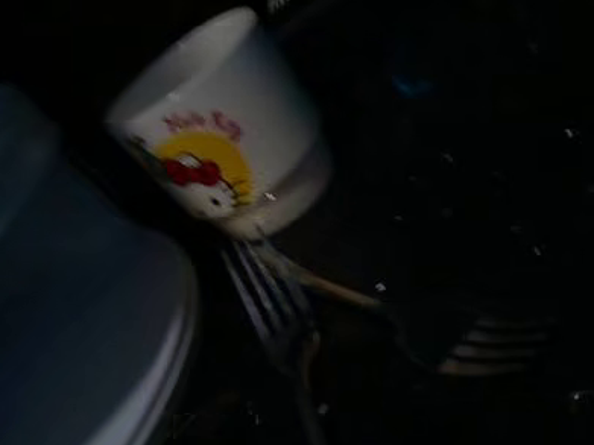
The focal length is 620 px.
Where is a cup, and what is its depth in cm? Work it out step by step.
Location: (218, 117)
Edge pixels: (167, 50), (289, 221)
Apparent span = √((289 − 167)² + (221 − 50)²) = 210 px
Actual span ≈ 8.7 cm
Depth = focal length × actual span ÷ apparent span = 620 × 8.7 ÷ 210 = 25.7 cm
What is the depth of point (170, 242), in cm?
28.9
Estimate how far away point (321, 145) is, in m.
0.276
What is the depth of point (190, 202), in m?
0.268
